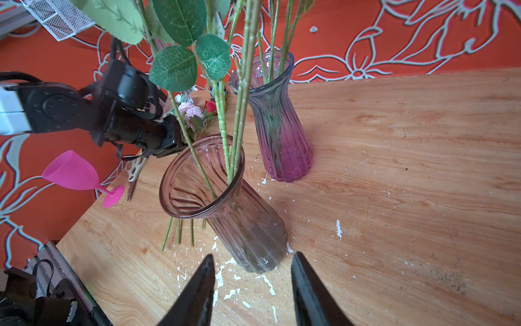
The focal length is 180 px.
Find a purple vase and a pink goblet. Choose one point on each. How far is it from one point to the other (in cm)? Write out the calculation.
Purple vase: at (283, 141), depth ≈ 33.3 cm
Pink goblet: at (69, 171), depth ≈ 46.3 cm
Offset in the image plane ≈ 52.7 cm
Depth offset = 46.3 − 33.3 = 13.0 cm
Straight-line distance = √(offset in the image plane² + depth offset²) = √(52.7² + 13.0²) = 54.3 cm
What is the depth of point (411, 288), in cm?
23.9
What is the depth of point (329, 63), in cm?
55.6
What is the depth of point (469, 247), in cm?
24.4
